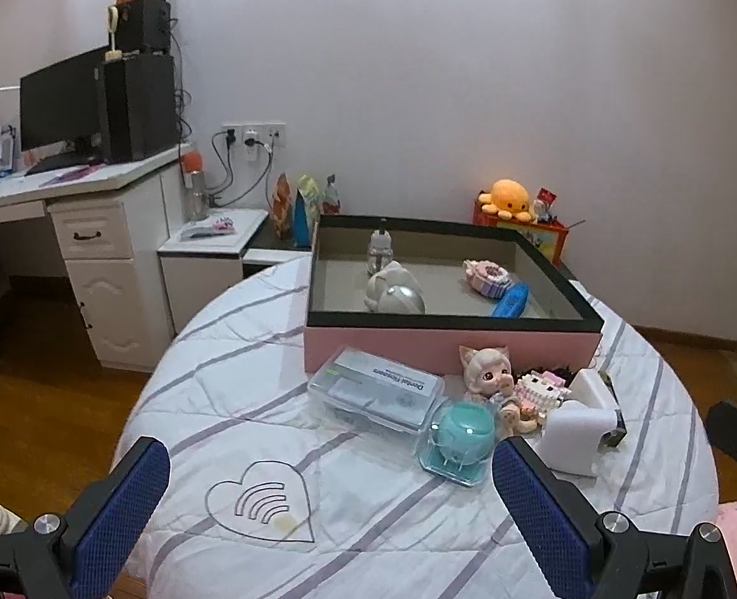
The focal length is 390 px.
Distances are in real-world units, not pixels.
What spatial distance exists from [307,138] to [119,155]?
67.3cm

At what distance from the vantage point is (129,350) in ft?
3.934

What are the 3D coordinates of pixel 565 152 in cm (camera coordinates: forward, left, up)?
(134.5, -79.5, 59.2)

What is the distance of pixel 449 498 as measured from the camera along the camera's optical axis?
22.7 cm

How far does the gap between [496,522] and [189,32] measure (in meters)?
1.642

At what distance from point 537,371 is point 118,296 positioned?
47.78 inches

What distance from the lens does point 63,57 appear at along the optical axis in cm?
107.9

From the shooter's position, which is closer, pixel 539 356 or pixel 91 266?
pixel 539 356

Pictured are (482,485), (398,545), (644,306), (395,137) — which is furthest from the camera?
(644,306)

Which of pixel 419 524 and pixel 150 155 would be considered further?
pixel 150 155

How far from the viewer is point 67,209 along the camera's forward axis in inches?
35.64

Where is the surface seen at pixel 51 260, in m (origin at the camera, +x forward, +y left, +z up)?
(1.604, 1.695, 0.252)

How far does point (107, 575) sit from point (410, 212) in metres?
1.511

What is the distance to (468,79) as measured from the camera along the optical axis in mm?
1231

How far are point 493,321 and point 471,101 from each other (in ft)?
4.082

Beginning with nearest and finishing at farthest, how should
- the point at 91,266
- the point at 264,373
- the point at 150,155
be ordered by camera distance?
1. the point at 264,373
2. the point at 91,266
3. the point at 150,155

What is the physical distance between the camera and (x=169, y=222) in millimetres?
1231

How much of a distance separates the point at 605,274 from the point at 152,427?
73.54 inches

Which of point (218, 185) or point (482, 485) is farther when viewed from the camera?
point (218, 185)

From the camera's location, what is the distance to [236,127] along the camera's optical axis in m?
1.315

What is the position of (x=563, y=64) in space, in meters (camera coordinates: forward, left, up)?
(1.167, -0.765, 0.903)

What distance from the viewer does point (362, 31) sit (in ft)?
3.780

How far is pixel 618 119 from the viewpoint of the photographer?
4.092ft
